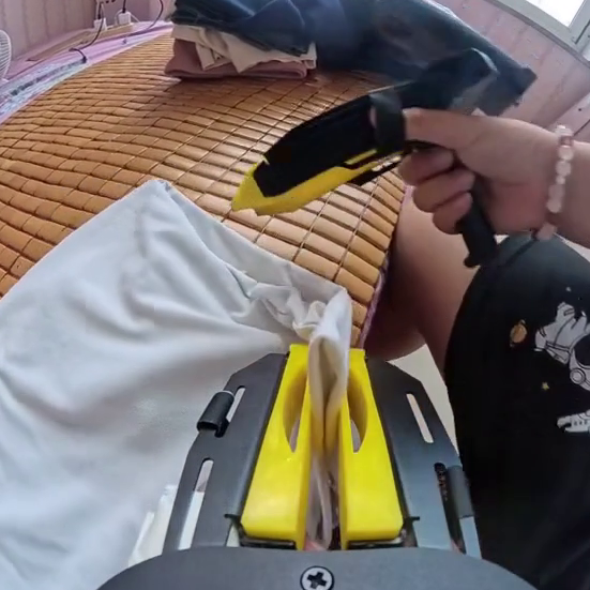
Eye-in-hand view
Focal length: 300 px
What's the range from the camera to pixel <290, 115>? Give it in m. 0.403 meters
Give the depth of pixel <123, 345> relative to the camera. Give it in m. 0.196 meters
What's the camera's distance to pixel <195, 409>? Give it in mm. 180 millimeters
